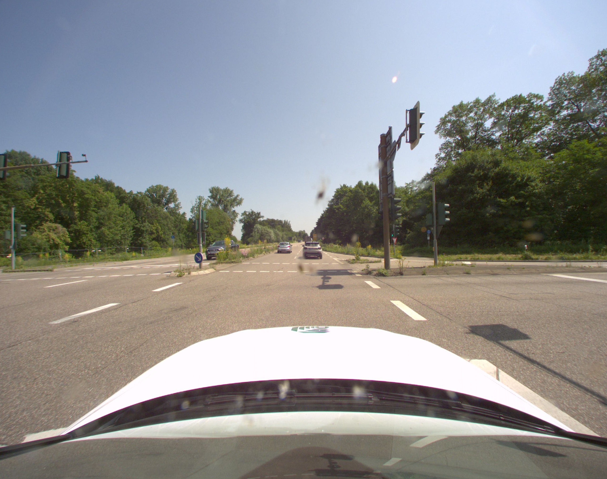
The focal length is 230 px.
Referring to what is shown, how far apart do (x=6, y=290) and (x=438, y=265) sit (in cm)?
1900

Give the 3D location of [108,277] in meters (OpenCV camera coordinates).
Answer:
(-9.85, 1.92, 11.83)

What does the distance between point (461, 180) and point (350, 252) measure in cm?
1462

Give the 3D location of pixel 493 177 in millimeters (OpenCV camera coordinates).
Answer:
(19403, -6298, 23145)

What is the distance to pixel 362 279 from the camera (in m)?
9.36

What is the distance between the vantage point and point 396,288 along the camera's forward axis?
7445 mm

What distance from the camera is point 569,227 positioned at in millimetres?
20543

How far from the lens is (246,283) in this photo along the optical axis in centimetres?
853

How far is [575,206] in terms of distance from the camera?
2120 centimetres

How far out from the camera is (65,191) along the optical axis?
164 ft

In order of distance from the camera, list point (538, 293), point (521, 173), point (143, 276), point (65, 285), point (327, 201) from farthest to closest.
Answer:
point (327, 201) → point (521, 173) → point (143, 276) → point (65, 285) → point (538, 293)

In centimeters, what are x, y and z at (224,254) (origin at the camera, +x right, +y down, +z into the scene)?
(-579, 107, 1701)

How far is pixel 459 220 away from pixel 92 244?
213ft

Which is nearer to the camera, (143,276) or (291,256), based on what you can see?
(143,276)

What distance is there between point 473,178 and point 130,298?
29.3 m

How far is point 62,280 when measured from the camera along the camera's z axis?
11652mm

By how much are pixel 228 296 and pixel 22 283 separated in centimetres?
1185

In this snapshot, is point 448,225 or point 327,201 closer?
point 448,225

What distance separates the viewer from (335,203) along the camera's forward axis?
180 ft

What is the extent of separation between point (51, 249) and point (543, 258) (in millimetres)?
66936

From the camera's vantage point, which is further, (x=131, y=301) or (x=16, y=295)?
(x=16, y=295)

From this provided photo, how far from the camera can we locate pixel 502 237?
73.4 feet

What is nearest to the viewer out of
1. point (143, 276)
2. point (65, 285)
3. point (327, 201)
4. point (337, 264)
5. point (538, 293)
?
point (538, 293)
